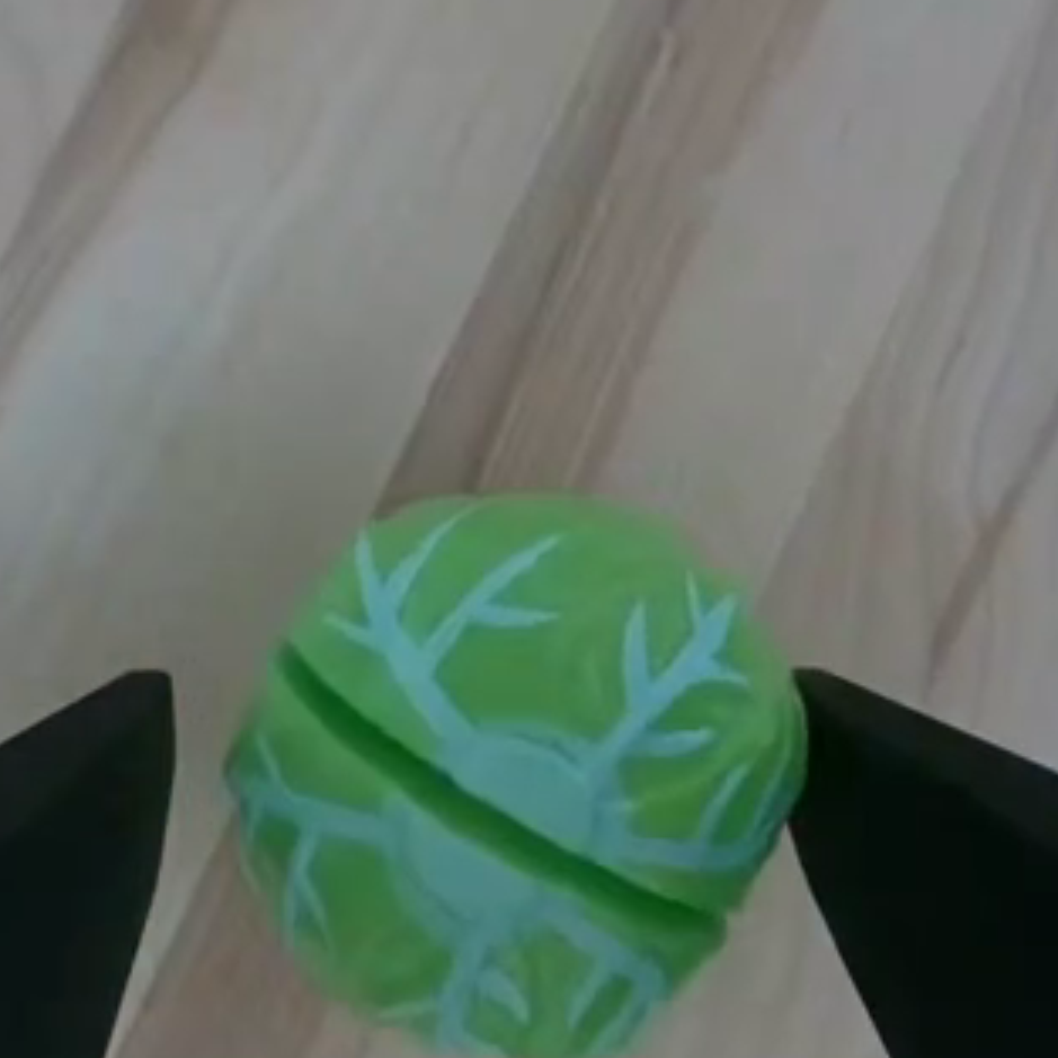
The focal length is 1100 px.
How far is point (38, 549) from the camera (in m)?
0.117
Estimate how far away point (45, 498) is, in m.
0.117
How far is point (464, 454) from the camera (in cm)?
12.3
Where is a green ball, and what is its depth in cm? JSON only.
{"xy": [515, 768], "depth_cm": 8.8}
